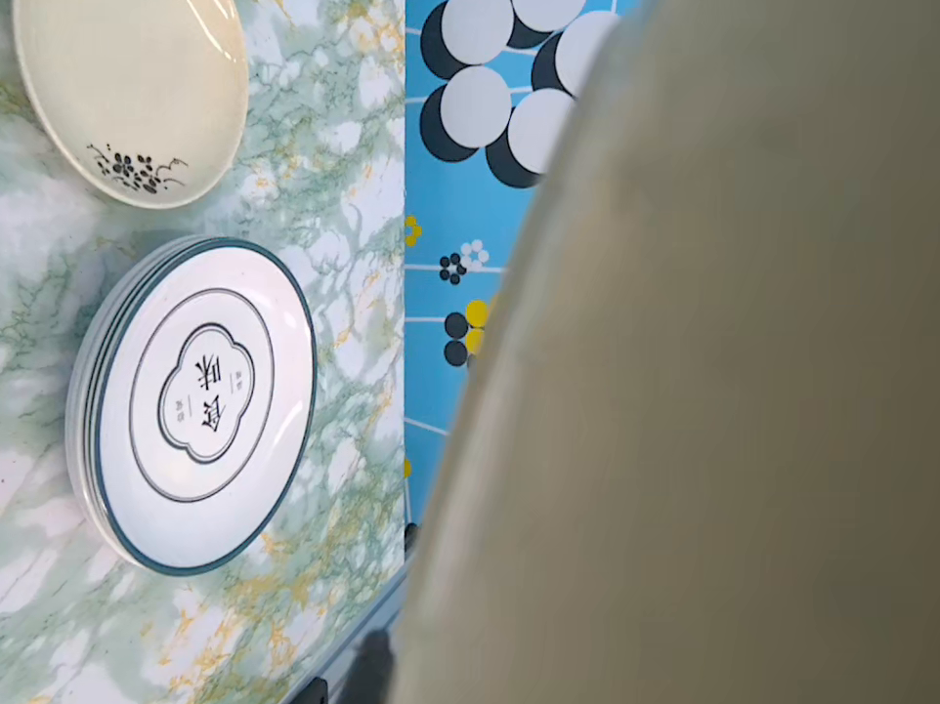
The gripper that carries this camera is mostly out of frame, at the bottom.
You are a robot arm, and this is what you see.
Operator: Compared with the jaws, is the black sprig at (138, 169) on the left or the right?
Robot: From what I can see, left.
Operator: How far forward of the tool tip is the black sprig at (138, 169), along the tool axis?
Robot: Approx. 29.0 centimeters.
